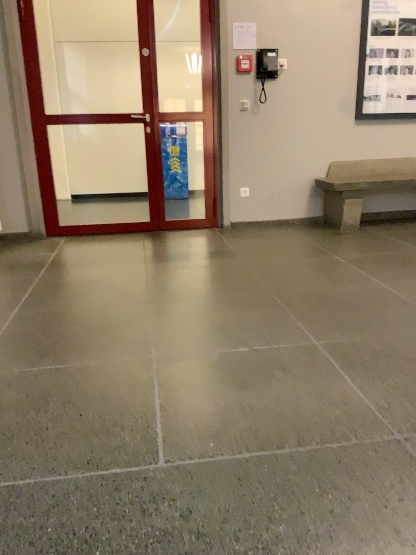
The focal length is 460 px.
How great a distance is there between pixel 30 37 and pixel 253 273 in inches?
110

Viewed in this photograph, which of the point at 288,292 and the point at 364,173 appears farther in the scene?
the point at 364,173

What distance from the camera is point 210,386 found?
1736 mm

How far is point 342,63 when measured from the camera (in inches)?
170

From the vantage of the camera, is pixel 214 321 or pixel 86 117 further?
pixel 86 117

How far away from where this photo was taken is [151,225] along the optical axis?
4547 millimetres

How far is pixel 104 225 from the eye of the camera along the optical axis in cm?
453

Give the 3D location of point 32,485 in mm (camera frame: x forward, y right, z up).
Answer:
(1253, -474, -581)

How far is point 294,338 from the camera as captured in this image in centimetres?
213

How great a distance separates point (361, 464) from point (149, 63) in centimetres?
385

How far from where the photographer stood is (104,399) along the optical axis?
166cm

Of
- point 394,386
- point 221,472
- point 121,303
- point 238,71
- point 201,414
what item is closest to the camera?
point 221,472

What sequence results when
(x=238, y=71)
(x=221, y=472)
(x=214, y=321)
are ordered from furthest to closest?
(x=238, y=71) → (x=214, y=321) → (x=221, y=472)

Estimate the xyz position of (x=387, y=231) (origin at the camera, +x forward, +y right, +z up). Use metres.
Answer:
(4.18, 1.64, 0.36)

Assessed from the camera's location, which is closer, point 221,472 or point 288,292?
point 221,472

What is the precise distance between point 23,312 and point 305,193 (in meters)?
3.06

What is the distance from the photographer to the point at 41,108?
13.3 feet

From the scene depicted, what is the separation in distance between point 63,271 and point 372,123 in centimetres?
322

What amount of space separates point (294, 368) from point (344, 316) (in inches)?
25.2

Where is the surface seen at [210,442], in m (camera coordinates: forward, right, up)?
(1.41, 0.01, -0.52)

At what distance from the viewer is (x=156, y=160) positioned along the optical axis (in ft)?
14.5

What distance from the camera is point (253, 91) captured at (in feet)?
14.0

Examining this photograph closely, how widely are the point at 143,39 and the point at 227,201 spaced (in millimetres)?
1638
